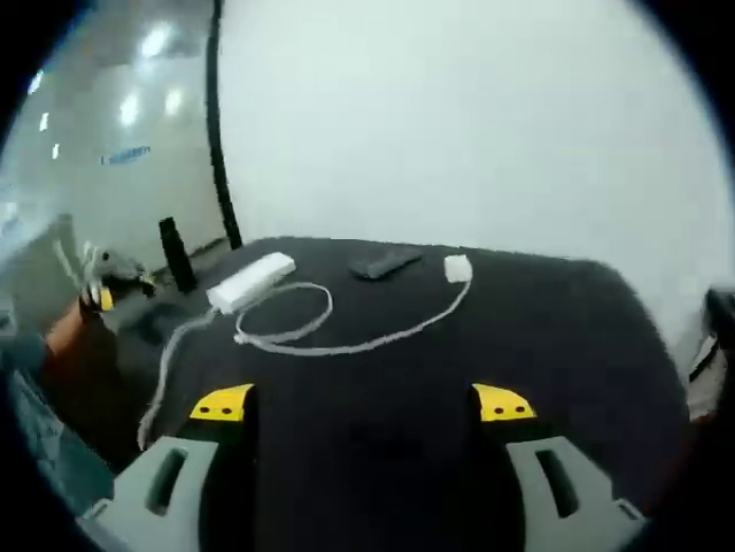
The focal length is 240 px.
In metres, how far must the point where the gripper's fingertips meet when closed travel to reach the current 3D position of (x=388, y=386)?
0.122

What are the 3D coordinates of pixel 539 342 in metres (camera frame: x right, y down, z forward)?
(0.215, 0.082, 0.238)

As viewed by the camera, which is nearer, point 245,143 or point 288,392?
point 288,392

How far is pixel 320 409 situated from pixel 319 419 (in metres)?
0.012

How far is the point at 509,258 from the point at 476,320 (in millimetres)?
245

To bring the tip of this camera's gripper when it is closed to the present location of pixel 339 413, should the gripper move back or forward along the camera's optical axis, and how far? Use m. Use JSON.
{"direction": "forward", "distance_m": 0.082}

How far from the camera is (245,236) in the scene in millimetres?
1017

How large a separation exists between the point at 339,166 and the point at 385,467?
26.47 inches

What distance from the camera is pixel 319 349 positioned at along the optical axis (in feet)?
1.002

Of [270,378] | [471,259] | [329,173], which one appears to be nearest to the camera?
[270,378]

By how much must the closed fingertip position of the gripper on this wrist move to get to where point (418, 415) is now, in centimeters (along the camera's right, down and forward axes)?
(3.7, 7.4, 6.7)

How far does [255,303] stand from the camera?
442 millimetres

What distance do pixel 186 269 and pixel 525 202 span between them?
2.890 ft

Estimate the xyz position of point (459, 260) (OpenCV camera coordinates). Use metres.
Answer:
(0.172, -0.029, 0.421)

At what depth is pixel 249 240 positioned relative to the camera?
101.2 cm

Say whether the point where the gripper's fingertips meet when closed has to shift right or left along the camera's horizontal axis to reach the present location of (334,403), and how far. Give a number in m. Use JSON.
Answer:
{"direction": "left", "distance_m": 0.044}

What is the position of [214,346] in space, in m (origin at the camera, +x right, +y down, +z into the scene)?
(-0.248, 0.115, 0.327)

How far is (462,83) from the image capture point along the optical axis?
14.61 inches

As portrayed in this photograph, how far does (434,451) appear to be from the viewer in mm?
158

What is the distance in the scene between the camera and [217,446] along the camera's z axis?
5.4 centimetres

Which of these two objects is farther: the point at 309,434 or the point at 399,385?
the point at 399,385

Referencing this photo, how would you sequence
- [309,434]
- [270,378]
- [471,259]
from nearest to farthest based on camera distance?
[309,434] → [270,378] → [471,259]

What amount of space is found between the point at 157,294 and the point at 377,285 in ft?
2.296

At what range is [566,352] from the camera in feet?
0.680

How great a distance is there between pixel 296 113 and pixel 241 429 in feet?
2.612

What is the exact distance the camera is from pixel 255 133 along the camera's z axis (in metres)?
0.722

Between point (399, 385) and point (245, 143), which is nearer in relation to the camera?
point (399, 385)
